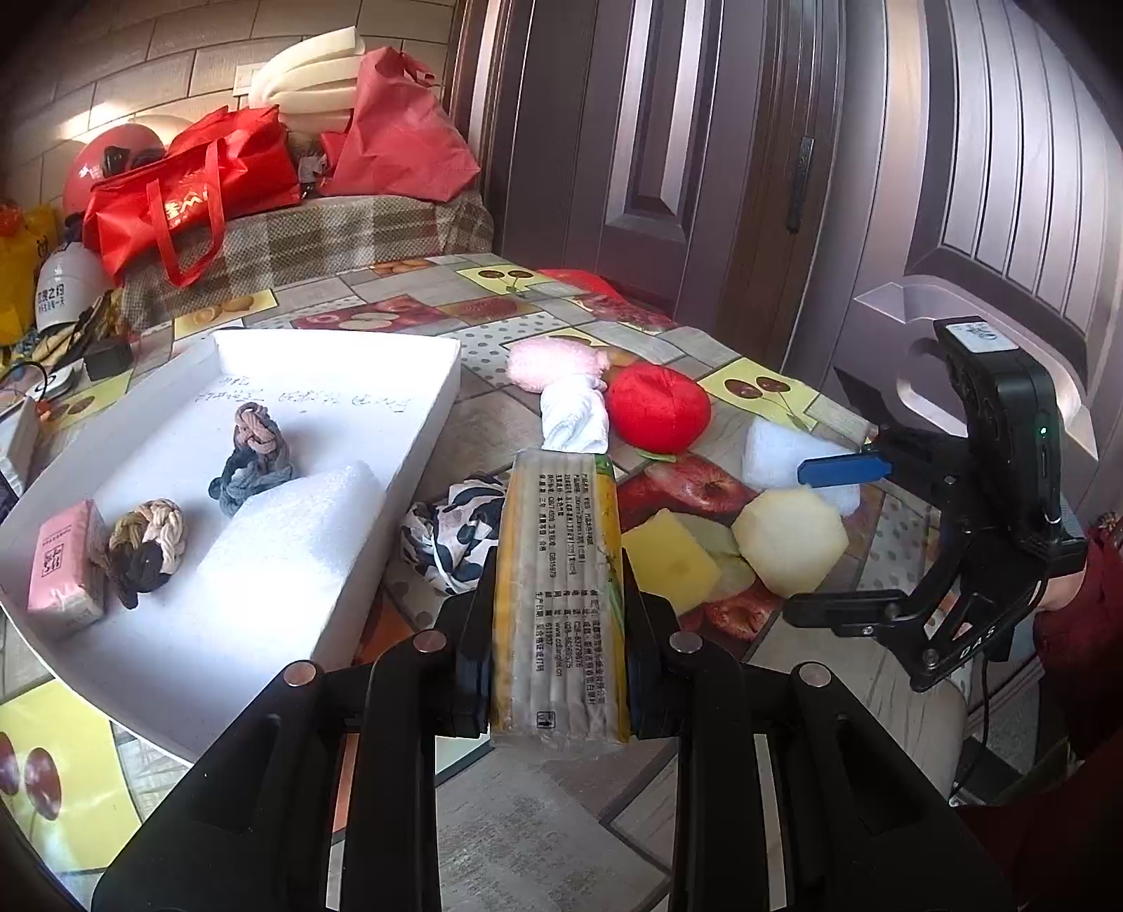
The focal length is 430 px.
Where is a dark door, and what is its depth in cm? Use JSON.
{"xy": [702, 176], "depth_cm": 62.6}
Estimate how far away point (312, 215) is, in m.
0.570
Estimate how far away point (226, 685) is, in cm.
11.8
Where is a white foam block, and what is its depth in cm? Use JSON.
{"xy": [295, 534], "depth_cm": 12.9}
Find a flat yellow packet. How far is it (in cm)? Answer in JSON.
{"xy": [555, 562], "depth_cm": 9.1}
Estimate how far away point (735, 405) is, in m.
0.366
